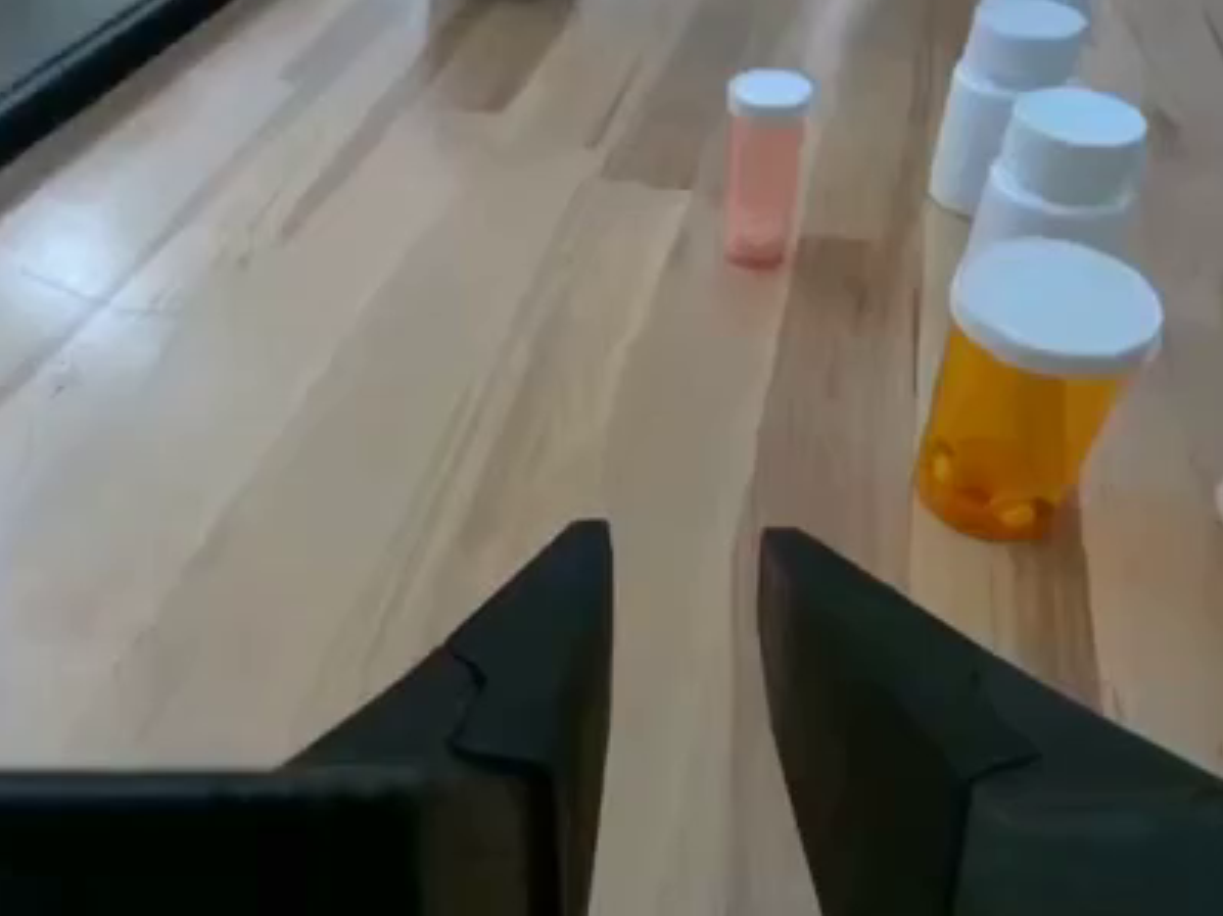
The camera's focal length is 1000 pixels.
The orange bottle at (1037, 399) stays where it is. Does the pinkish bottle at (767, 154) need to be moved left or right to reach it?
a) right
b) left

a

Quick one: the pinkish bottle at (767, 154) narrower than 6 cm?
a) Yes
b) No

a

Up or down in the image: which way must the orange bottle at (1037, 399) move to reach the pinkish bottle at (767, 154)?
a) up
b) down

a

